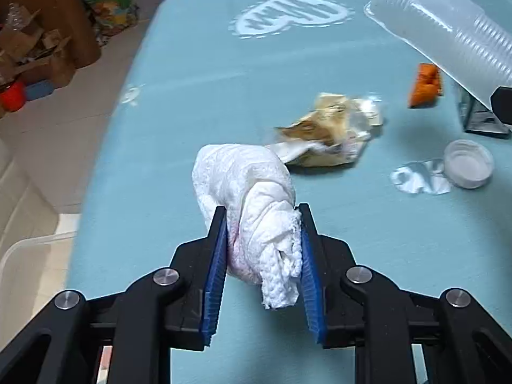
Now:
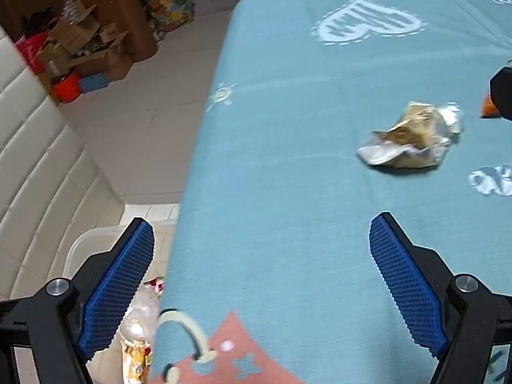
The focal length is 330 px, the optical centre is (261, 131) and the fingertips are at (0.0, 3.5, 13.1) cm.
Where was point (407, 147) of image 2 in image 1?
[313, 143]
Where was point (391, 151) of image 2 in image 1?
[295, 148]
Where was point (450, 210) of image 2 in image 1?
[367, 212]
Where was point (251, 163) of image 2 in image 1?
[151, 167]
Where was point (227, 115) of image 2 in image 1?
[131, 117]
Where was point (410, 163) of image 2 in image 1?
[320, 161]
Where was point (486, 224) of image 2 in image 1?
[412, 226]
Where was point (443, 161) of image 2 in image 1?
[361, 158]
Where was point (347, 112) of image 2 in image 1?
[258, 108]
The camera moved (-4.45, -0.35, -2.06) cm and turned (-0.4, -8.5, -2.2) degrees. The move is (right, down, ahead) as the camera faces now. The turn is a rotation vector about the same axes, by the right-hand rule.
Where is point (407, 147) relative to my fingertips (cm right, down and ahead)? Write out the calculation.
Match in image 1: (313, 143)
Lens distortion: too large to triangulate
Estimated depth ≈ 23.4 cm
Right of the camera ≈ 11.1 cm
Down from the camera ≈ 1.3 cm
Offset = (right, down, depth) − fingertips = (11.1, 1.3, 23.4) − (0.0, 3.5, 13.1) = (11.1, -2.2, 10.3) cm
Between the fingers? no
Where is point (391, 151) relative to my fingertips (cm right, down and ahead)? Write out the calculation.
Match in image 1: (295, 148)
Lens distortion: too large to triangulate
Estimated depth ≈ 24.2 cm
Right of the camera ≈ 10.1 cm
Down from the camera ≈ 1.6 cm
Offset = (right, down, depth) − fingertips = (10.1, 1.6, 24.2) − (0.0, 3.5, 13.1) = (10.1, -1.9, 11.1) cm
Between the fingers? no
